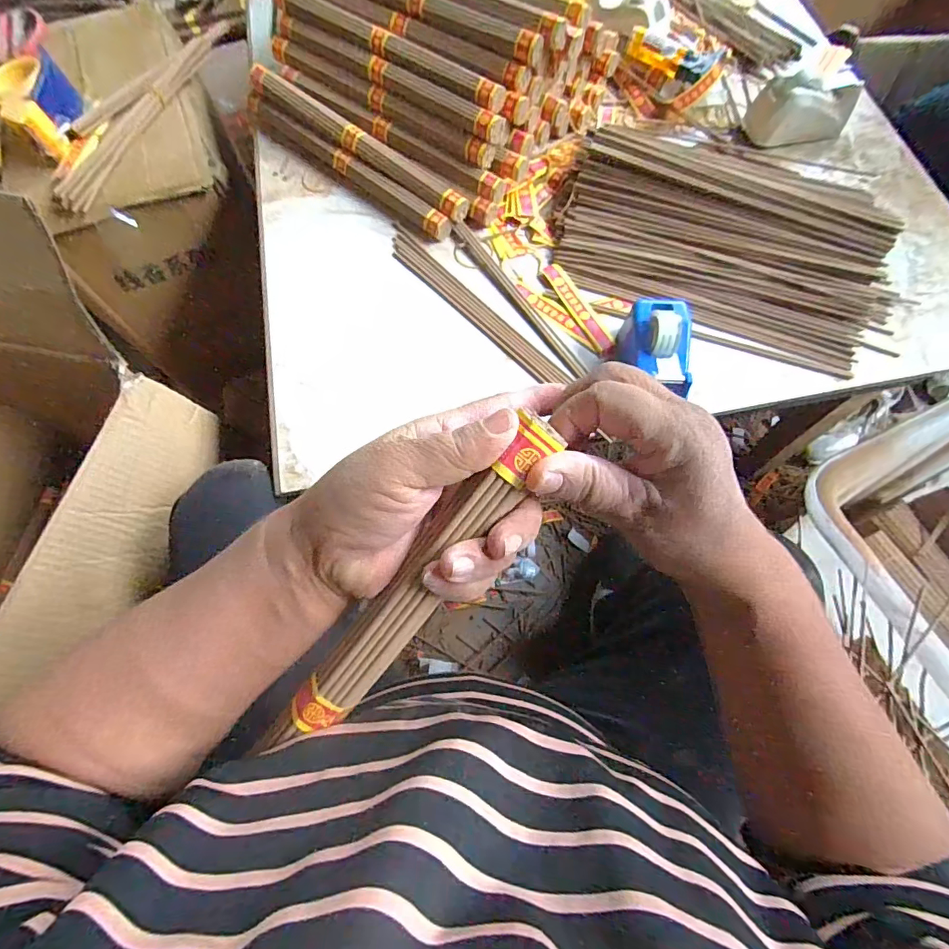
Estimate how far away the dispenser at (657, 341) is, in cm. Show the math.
Edge pixels: (680, 300), (680, 397)
Actual size ≈ 9.2 cm
Size in pixels = 397 − 300 = 97 px
Focal length ≈ 480 px
Depth = focal length × actual size ÷ size in pixels = 480 × 9.2 ÷ 97 = 45.5 cm
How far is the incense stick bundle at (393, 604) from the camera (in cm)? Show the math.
Edge pixels: (541, 416), (281, 744)
Actual size ≈ 18.7 cm
Size in pixels = √((541 − 281)² + (744 − 416)²) = 419 px
Depth = focal length × actual size ÷ size in pixels = 480 × 18.7 ÷ 419 = 21.4 cm
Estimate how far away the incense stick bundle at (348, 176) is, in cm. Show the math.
Edge pixels: (251, 108), (446, 235)
Actual size ≈ 27.1 cm
Size in pixels = √((446 − 251)² + (235 − 108)²) = 233 px
Depth = focal length × actual size ÷ size in pixels = 480 × 27.1 ÷ 233 = 55.8 cm
